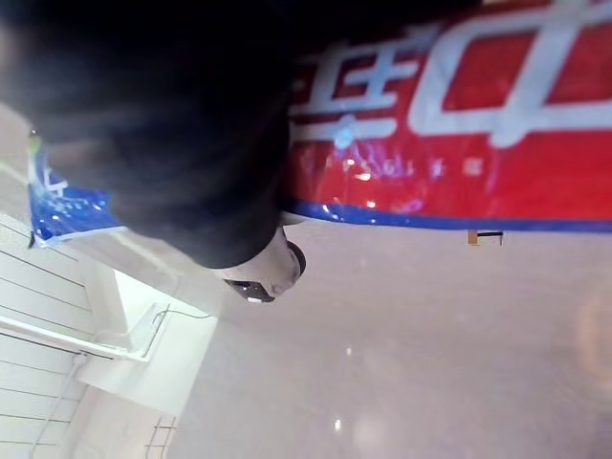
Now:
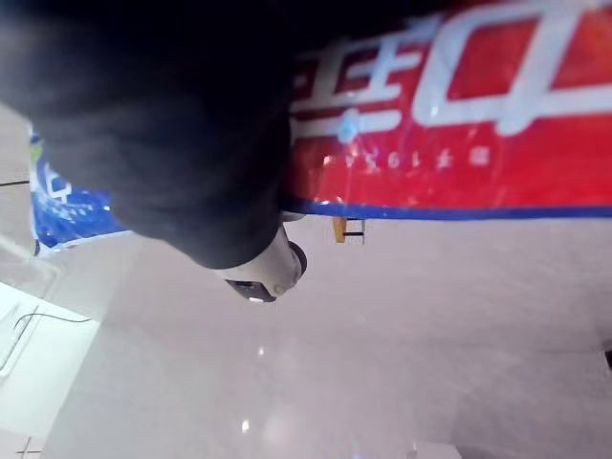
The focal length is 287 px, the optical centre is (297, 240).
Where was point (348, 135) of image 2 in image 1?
moved
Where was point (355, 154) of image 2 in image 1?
moved
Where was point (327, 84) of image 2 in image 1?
moved
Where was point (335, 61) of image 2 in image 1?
moved
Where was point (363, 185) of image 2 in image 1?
moved
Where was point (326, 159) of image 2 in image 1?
moved
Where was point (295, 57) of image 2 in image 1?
on the gripper
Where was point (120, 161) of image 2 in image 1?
on the gripper
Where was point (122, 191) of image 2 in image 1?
on the gripper
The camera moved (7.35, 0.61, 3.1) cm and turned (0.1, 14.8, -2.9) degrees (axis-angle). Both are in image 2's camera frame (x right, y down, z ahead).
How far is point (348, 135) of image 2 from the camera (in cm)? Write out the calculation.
Match in image 1: it moved, so can't triangulate
Estimated depth ≈ 6.6 cm
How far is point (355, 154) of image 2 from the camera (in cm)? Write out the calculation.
Match in image 1: it moved, so can't triangulate
Estimated depth ≈ 6.7 cm
